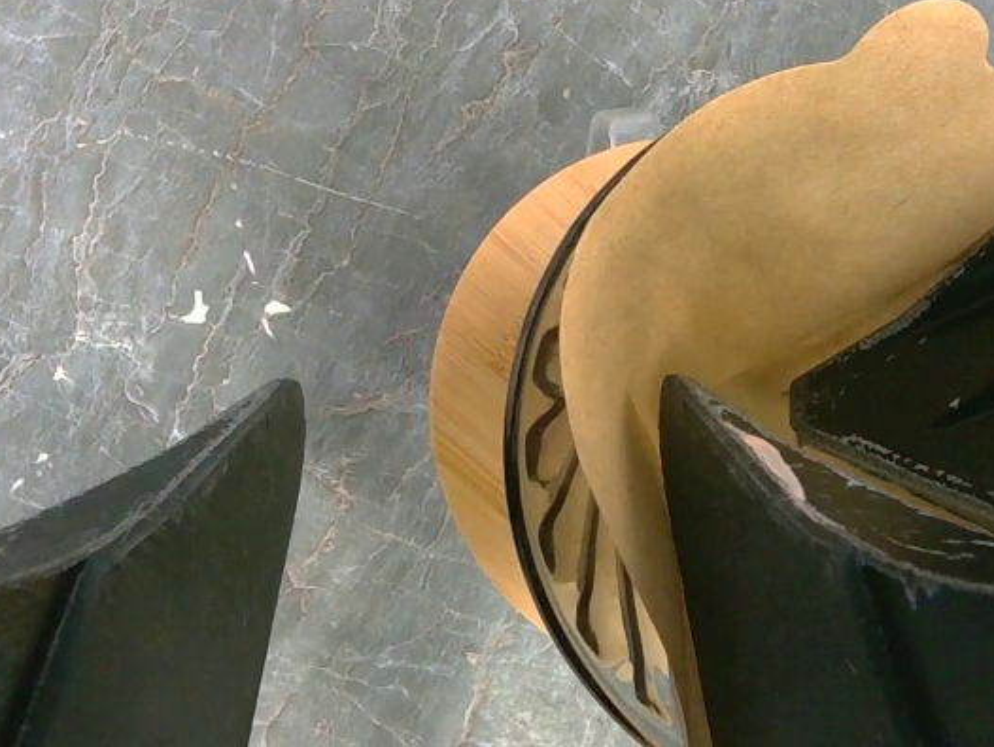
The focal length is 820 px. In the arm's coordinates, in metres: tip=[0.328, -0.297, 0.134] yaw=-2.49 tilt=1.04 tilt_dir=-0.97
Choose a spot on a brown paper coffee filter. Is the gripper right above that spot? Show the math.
Brown paper coffee filter: at (824, 190)
Spot straight below the gripper: (478, 397)
Error right in the image ≈ 0.051 m
Error up in the image ≈ 0.030 m
Image right, in the arm's axes = (cos(yaw), sin(yaw)) = (cos(-2.49), sin(-2.49)) = (-0.795, -0.606)
Image up, in the arm's axes = (-sin(yaw), cos(yaw)) = (0.606, -0.795)
Move = error right × image right + error up × image up = 0.051 × (-0.795, -0.606) + 0.030 × (0.606, -0.795) = (-0.022, -0.055) m
Target = tip + move = (0.328, -0.297) + (-0.022, -0.055) = (0.306, -0.352) m
Distance to move = √((-0.022)² + (-0.055)²) = 0.059 m
Lined up (within 0.02 m)? 0.059 ≥ 0.02, so no
